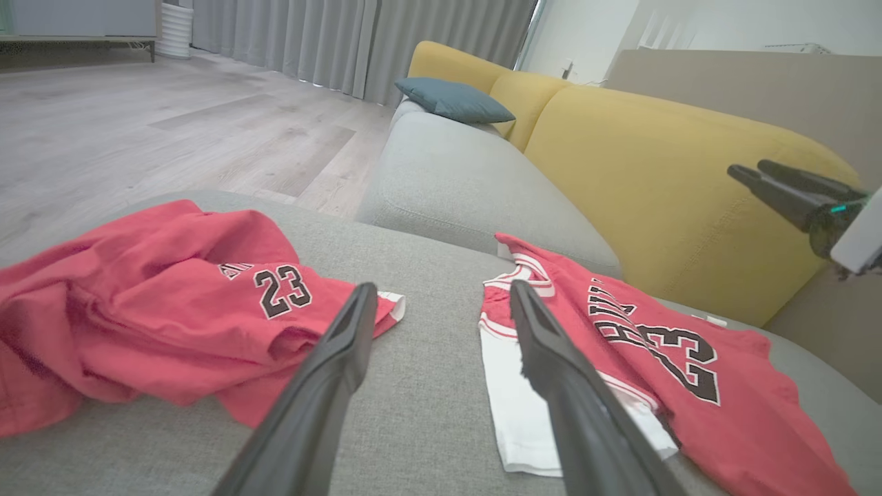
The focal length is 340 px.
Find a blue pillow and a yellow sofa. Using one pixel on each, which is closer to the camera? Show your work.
Blue pillow: at (455, 99), depth ≈ 159.1 cm
Yellow sofa: at (655, 172), depth ≈ 75.2 cm
Depths: 75.2 < 159.1
Closer to the camera: yellow sofa
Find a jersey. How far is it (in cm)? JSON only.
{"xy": [743, 428], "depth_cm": 27.9}
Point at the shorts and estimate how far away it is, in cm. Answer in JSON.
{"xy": [138, 304], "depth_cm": 16.4}
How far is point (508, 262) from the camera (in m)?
0.463
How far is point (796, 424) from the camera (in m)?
0.305
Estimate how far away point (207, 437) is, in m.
0.173
